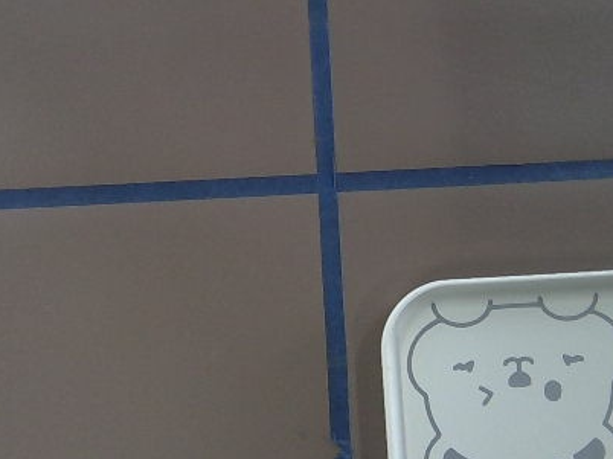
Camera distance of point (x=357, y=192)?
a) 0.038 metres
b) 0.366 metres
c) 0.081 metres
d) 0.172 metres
b
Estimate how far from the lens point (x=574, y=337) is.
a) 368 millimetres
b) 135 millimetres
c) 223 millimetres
a
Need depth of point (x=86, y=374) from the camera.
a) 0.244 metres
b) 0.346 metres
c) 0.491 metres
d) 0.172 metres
b
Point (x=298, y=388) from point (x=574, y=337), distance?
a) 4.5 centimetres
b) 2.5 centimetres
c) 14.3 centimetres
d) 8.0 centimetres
c
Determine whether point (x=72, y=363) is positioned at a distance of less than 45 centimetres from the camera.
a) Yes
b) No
a
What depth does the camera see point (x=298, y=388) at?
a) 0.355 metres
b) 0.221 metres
a
